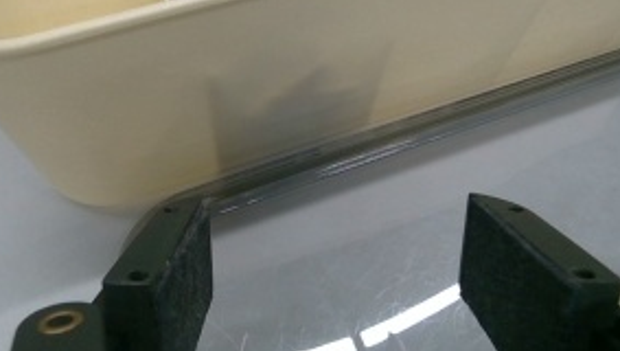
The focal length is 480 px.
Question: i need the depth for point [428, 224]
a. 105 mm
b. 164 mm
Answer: b.

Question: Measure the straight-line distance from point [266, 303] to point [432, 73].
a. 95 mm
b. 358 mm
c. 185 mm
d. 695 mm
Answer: a.

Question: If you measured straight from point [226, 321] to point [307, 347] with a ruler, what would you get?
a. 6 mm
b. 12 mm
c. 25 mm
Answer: c.

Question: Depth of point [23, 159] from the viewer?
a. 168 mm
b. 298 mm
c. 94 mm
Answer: a.

